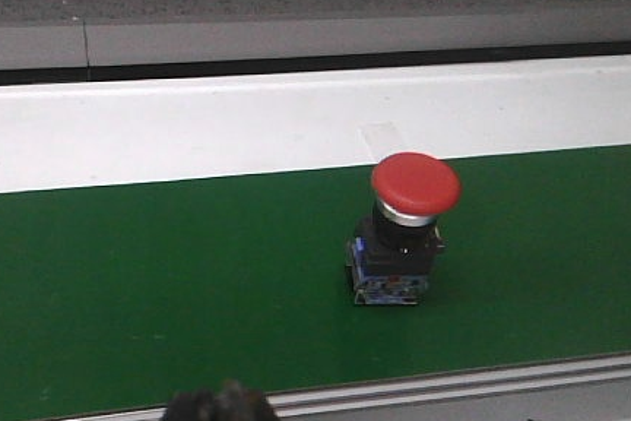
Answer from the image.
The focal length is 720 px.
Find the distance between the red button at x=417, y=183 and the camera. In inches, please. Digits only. 12.8
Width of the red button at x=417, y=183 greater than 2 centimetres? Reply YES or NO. YES.
